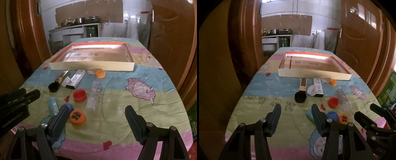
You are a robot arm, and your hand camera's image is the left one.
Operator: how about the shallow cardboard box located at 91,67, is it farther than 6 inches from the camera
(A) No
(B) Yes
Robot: B
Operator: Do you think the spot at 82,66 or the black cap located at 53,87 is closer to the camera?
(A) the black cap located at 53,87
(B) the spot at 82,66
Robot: A
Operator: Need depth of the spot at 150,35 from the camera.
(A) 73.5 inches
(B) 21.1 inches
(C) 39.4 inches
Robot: C
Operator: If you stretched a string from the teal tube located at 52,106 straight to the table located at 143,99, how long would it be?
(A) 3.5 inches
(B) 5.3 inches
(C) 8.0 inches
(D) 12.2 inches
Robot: C
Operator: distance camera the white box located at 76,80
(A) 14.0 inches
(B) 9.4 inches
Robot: B
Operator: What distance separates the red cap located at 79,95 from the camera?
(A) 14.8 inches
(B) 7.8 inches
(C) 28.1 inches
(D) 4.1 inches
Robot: B
